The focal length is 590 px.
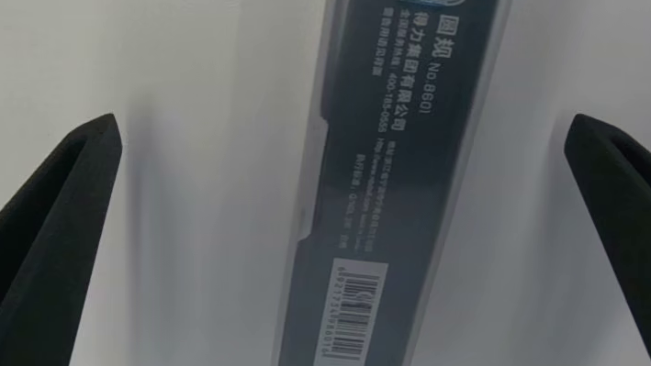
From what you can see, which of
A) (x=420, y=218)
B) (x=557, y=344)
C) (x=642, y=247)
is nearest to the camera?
(x=642, y=247)

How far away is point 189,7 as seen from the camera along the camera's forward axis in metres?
0.137

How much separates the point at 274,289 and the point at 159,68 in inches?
2.77

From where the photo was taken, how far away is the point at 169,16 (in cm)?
13.8

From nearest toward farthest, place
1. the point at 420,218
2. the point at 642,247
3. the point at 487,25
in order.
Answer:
1. the point at 642,247
2. the point at 487,25
3. the point at 420,218

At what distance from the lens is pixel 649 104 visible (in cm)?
14.5

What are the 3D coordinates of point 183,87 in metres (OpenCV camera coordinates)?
(-0.036, -0.024, 0.146)

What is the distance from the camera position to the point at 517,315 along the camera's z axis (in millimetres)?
175

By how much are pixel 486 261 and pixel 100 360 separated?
0.121 metres

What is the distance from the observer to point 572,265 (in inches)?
6.59

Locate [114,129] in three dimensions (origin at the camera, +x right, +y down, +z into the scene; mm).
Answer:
(-43, -11, 119)

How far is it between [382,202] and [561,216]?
5.3cm

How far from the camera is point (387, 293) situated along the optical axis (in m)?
0.152

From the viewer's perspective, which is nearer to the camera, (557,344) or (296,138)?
(296,138)

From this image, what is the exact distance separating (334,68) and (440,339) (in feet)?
0.308

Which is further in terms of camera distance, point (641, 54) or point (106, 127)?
point (641, 54)

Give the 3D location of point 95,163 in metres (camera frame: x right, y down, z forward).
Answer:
(-0.042, -0.004, 0.106)

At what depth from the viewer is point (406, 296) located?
0.152m

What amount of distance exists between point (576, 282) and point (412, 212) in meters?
0.061

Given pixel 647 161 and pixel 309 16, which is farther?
pixel 309 16

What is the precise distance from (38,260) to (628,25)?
13.1 cm

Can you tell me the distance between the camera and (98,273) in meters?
0.172

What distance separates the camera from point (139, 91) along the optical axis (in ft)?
0.480
